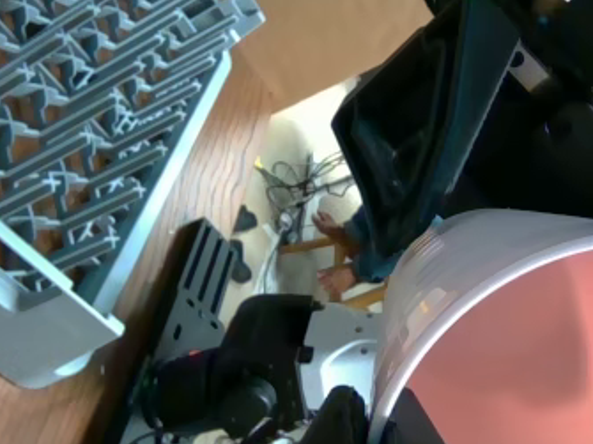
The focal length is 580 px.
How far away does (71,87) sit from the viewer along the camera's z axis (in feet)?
1.696

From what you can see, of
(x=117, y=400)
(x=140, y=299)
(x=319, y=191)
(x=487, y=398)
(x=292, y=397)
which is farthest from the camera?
(x=319, y=191)

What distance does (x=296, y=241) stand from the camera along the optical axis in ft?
8.445

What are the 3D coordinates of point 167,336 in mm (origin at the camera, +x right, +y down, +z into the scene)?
(-108, 97, 505)

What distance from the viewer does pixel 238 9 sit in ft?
2.294

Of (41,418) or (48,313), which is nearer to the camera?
(48,313)

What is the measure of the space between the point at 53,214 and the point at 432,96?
1.267ft

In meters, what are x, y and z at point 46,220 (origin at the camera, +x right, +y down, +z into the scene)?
(-0.183, -0.002, 0.448)

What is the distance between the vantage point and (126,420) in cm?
44.8

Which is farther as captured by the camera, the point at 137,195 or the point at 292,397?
the point at 137,195

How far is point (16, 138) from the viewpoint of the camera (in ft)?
1.490

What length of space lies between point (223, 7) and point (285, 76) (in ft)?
0.678

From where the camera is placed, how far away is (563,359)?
11.9cm

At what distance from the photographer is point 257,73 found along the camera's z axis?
2.897ft

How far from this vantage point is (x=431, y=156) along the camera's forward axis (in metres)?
0.133

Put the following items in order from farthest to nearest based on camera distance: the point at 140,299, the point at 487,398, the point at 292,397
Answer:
the point at 140,299, the point at 292,397, the point at 487,398

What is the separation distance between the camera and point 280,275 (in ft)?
8.109

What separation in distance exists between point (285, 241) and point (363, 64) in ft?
5.653

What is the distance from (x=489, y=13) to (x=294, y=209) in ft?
8.264

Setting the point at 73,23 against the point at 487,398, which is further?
the point at 73,23

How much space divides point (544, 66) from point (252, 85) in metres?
0.706

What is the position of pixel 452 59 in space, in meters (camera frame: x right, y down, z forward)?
(0.040, -0.042, 0.143)

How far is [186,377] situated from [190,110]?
0.301m
